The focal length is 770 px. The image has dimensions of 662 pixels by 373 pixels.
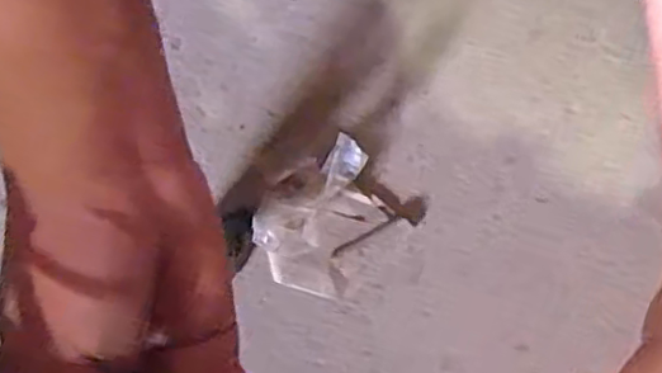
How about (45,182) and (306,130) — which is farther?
(306,130)

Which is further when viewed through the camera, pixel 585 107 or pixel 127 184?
pixel 585 107

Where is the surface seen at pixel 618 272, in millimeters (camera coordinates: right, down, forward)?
(156, 47, 416)

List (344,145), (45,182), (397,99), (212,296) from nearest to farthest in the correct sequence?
(45,182)
(212,296)
(344,145)
(397,99)

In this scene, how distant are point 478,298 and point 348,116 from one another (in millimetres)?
125

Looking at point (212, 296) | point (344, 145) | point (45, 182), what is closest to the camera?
point (45, 182)

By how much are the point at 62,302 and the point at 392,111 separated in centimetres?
25.2

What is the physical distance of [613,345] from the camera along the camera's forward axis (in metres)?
0.403

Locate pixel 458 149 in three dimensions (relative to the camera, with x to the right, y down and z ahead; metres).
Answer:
(0.072, -0.021, 0.432)

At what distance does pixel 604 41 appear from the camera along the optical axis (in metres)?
0.460

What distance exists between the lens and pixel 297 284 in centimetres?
40.2

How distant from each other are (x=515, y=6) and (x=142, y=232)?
29.6 centimetres

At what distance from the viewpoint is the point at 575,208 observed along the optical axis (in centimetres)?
43.0

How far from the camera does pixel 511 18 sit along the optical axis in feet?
1.484

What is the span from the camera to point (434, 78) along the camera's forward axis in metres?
0.442

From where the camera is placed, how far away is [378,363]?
40.3 cm

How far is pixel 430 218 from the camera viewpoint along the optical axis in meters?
0.421

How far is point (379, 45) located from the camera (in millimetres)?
448

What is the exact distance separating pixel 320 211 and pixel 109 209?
7.07 inches

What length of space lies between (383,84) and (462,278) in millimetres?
119

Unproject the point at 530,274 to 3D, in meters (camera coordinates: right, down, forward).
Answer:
(0.108, 0.048, 0.414)

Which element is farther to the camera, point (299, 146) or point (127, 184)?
point (299, 146)

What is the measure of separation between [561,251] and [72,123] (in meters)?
0.279
